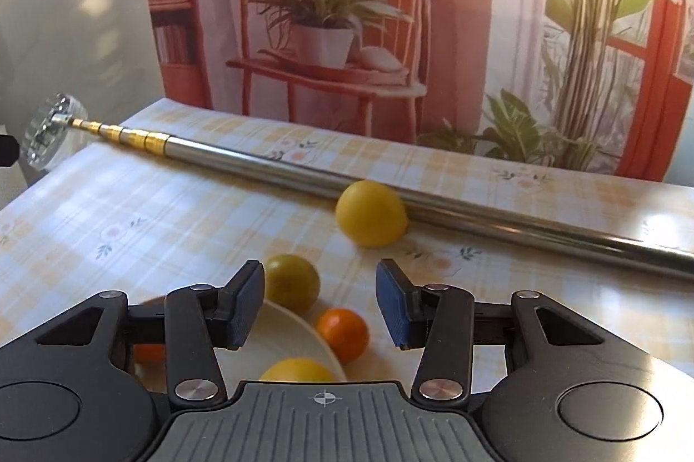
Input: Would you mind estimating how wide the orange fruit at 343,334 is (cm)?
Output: 2.9 cm
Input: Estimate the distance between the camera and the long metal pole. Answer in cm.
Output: 35.0 cm
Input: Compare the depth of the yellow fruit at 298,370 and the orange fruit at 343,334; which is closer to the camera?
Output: the yellow fruit
